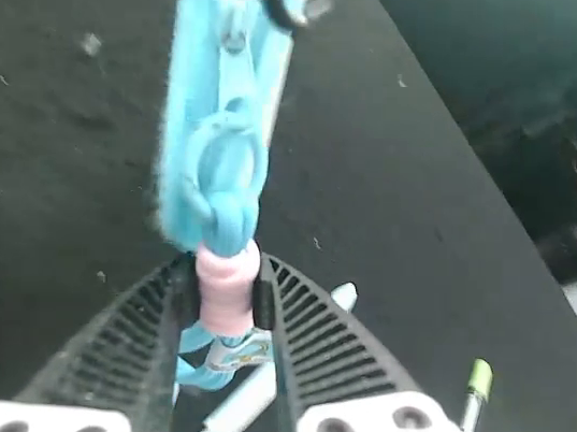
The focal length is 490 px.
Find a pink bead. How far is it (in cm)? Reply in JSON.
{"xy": [227, 288], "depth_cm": 12.3}
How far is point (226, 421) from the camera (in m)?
0.243
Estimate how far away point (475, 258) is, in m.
0.398
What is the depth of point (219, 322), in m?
0.131
